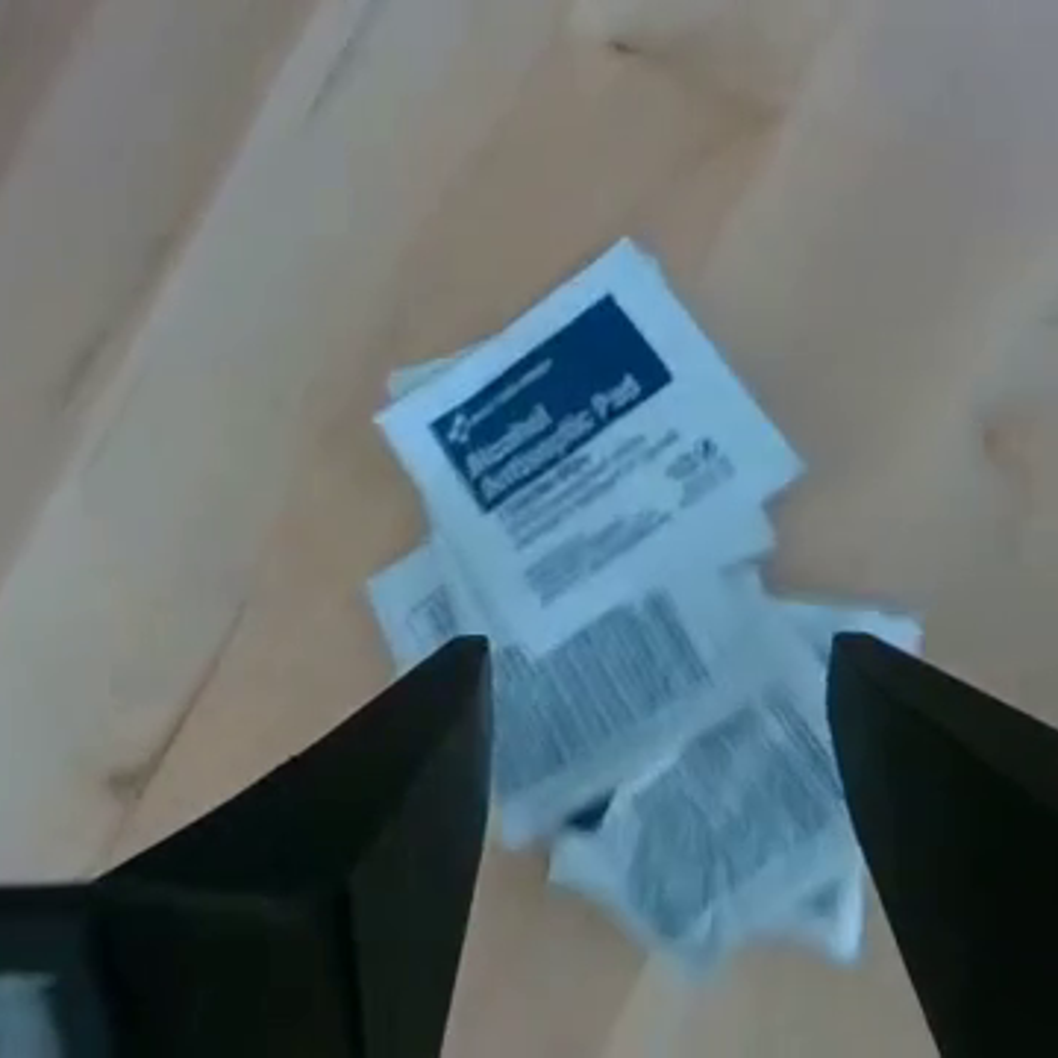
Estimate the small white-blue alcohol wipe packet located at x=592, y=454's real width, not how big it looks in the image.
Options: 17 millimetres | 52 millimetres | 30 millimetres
52 millimetres

